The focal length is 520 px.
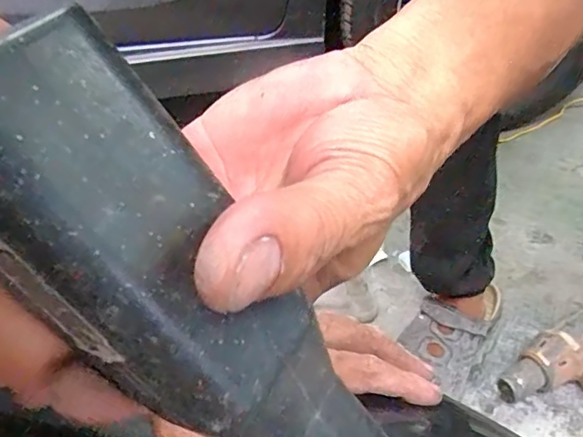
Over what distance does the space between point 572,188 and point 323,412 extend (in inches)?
43.94

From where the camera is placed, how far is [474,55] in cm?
18.2

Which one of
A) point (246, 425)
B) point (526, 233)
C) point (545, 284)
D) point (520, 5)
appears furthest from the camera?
point (526, 233)

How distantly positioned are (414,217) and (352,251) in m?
0.552

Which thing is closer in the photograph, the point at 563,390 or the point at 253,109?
the point at 253,109

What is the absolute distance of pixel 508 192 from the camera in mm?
1082

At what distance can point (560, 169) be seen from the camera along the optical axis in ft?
3.766

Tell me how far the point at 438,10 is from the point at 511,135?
1223 mm

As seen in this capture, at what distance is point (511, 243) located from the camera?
936 millimetres

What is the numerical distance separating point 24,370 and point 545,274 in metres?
0.879

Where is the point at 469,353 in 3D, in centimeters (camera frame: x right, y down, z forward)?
(24.4, 18.4, 70.1)

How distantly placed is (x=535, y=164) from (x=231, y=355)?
1.221 m

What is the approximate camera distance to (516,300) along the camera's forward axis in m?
0.830

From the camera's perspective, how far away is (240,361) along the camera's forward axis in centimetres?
11.7

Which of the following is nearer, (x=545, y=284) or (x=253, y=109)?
(x=253, y=109)

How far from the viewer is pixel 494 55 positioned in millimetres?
185

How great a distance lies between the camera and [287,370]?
125 millimetres

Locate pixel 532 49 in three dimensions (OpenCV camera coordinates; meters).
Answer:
(0.089, -0.063, 0.188)

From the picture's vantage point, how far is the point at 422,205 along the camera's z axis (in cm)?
67.5

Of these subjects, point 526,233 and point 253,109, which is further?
point 526,233

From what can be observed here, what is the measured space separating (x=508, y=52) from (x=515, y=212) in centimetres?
90.8

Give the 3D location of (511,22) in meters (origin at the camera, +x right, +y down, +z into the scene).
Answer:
(0.081, -0.072, 0.186)

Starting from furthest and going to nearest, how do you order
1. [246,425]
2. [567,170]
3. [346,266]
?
1. [567,170]
2. [346,266]
3. [246,425]
